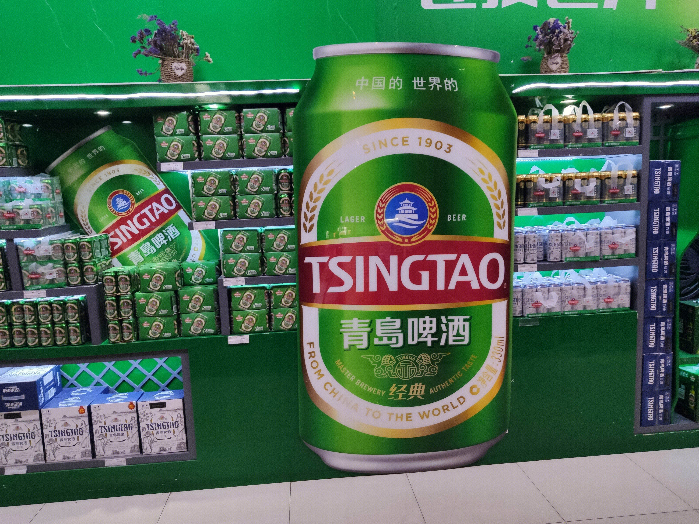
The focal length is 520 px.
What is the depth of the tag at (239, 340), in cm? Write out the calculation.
Opposite edges: (227, 340), (249, 339)
Real span ≈ 10.7 cm
Apparent span = √((249 − 227)² + (340 − 339)²) = 22 px
Depth = focal length × real span / apparent span = 520 × 10.7 / 22 = 252.9 cm
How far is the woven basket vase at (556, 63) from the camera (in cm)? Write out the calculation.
Opposite edges: (540, 63), (569, 63)
Real span ≈ 14.7 cm
Apparent span = 569 − 540 = 29 px
Depth = focal length × real span / apparent span = 520 × 14.7 / 29 = 263.6 cm
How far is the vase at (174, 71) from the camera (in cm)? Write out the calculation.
Opposite edges: (159, 69), (192, 69)
Real span ≈ 15.8 cm
Apparent span = 192 − 159 = 33 px
Depth = focal length × real span / apparent span = 520 × 15.8 / 33 = 249.0 cm
